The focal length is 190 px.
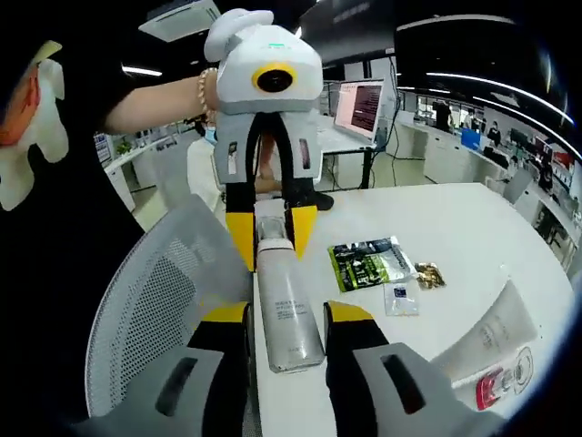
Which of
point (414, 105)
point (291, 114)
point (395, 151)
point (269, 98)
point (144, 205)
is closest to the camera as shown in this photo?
point (269, 98)

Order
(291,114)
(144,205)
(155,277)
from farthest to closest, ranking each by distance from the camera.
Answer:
(144,205), (155,277), (291,114)

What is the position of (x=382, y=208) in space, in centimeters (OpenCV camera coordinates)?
(26.7, -3.1, 49.9)

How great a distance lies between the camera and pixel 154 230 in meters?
0.20

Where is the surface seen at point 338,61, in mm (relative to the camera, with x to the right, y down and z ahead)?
(182, -568, 502)

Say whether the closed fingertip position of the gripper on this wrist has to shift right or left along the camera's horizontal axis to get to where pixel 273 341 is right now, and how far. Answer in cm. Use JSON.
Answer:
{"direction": "left", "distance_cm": 1.9}

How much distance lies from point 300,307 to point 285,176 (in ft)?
0.33

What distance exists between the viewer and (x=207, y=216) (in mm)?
307

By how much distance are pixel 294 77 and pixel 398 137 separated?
12.398ft

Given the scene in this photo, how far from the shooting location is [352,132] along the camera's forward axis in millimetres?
668

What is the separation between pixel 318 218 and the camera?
1.578ft

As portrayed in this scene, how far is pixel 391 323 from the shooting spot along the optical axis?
232 millimetres

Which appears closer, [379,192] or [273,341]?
[273,341]

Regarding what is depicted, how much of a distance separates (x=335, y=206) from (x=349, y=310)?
0.45 metres

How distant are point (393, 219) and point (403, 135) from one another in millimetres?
3447

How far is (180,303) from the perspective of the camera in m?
0.20

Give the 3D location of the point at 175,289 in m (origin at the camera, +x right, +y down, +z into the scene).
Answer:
(-0.146, 0.091, 0.208)

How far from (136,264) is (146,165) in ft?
12.29

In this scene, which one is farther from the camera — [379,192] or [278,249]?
[379,192]

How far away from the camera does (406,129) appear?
280.0 cm

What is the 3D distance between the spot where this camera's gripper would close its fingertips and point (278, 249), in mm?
39

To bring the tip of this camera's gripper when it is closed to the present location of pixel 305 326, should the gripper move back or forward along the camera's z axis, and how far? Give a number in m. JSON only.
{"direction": "back", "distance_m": 0.039}

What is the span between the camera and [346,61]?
1.551 feet

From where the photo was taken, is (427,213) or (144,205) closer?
(427,213)

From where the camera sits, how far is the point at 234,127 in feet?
0.45

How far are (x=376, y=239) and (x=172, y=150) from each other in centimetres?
85.8

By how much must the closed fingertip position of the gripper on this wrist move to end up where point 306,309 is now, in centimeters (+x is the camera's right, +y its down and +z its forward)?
(-0.1, -0.6, -3.0)
